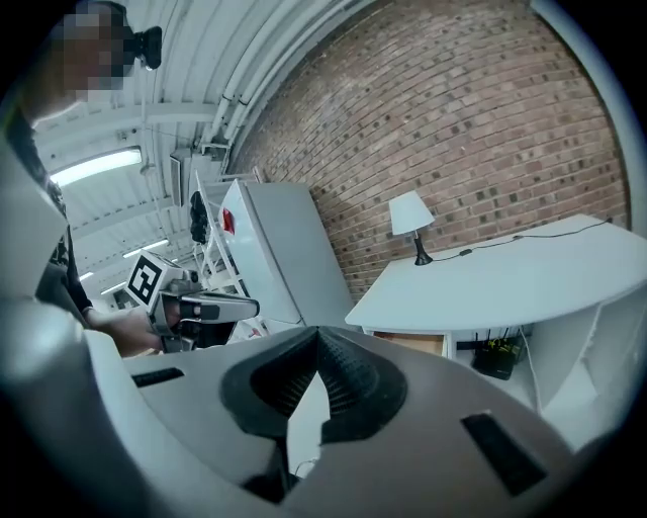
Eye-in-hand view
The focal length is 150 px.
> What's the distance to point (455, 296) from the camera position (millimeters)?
About 388 mm.
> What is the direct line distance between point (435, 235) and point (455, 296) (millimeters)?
About 500 mm.
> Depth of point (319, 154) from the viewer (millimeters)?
About 1043 mm.
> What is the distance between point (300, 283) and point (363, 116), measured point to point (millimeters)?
About 1125 mm.
